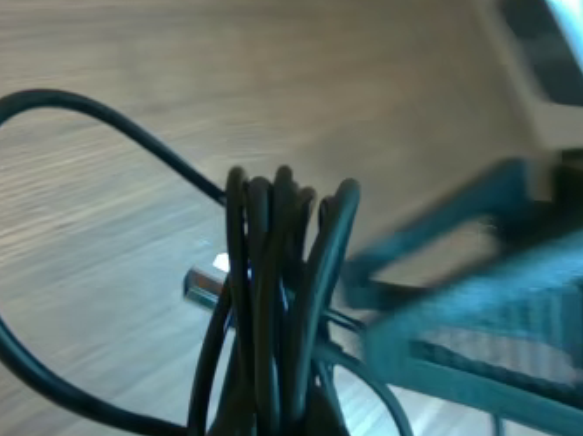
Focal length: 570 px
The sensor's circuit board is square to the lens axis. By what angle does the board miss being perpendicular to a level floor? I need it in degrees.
About 43 degrees.
